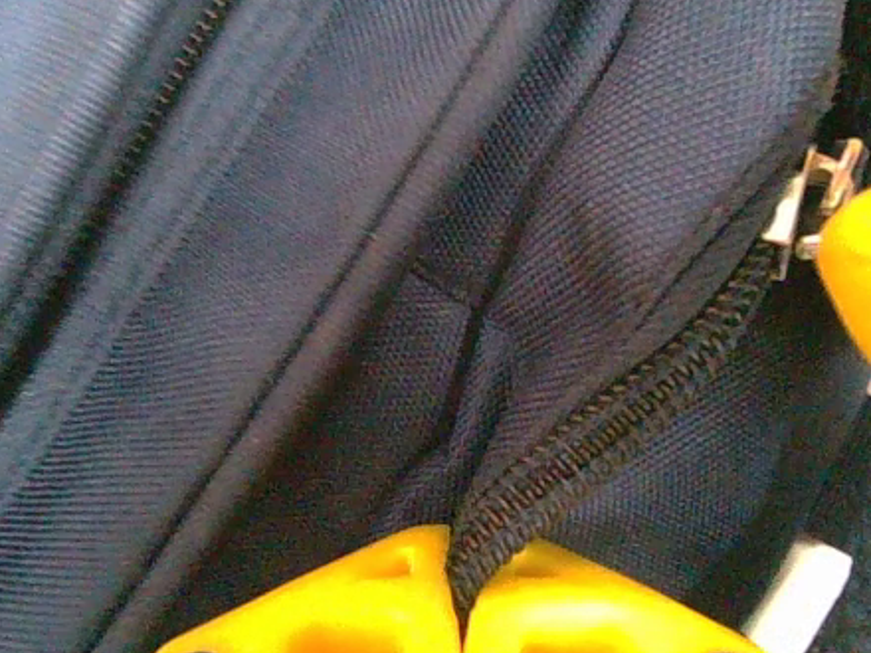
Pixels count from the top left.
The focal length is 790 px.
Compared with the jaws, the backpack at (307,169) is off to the left.
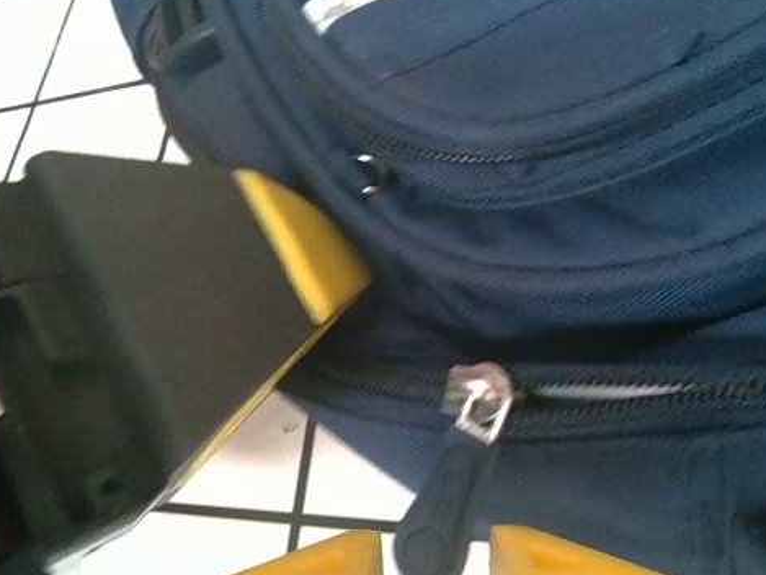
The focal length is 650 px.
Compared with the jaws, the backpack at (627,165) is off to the right.
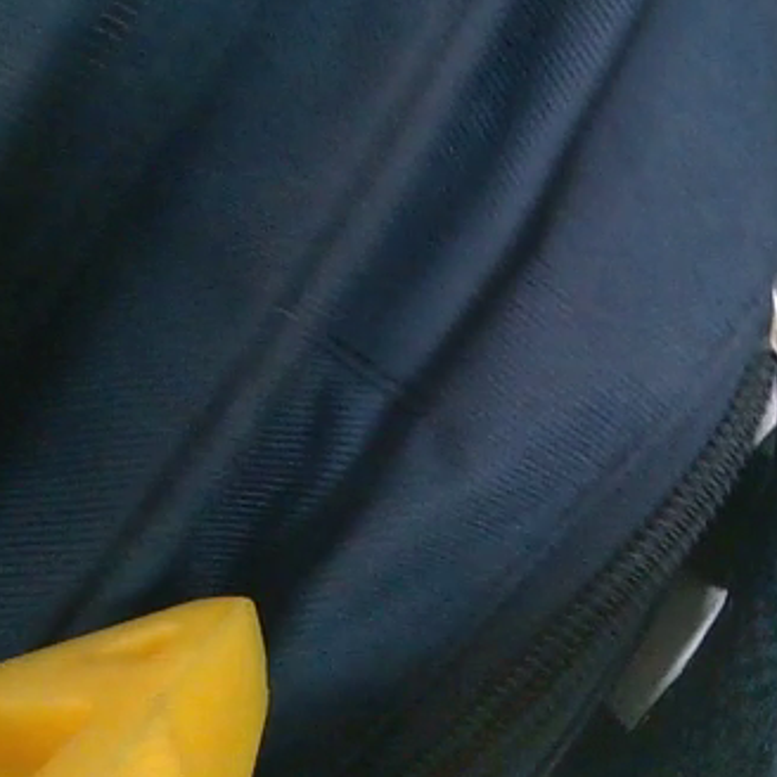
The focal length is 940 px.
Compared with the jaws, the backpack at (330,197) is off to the left.
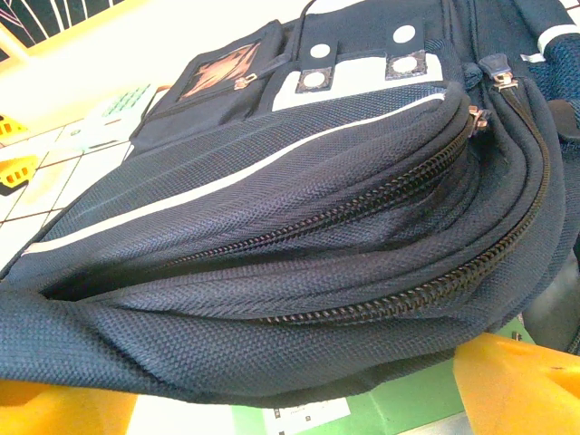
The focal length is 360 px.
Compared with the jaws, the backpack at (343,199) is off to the right.
